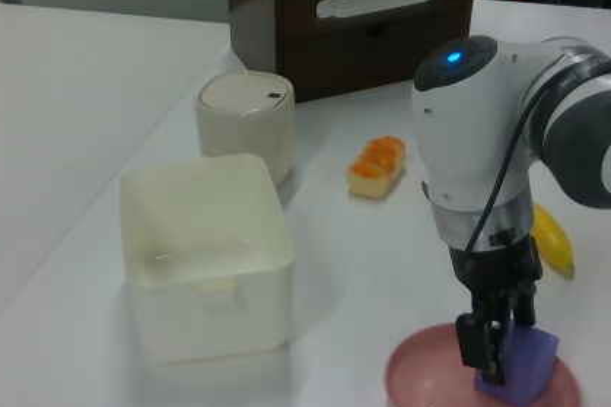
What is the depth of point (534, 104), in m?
0.73
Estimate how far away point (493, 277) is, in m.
0.83
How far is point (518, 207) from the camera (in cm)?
78.1
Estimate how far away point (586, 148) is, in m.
0.67
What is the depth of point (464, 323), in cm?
84.0
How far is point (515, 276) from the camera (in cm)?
82.6
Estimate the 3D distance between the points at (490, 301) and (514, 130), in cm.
18.1
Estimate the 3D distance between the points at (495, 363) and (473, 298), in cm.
7.8
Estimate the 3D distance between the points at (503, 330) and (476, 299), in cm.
4.3
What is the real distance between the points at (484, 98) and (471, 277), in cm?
19.5
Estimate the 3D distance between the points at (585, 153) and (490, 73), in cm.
9.9
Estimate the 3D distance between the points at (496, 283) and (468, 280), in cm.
2.6
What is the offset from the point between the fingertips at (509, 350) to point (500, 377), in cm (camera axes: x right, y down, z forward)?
-2.2, 2.1, -3.9
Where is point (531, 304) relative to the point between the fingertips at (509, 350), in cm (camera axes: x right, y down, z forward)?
2.2, -4.9, -0.1
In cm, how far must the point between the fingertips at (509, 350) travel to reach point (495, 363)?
5.7
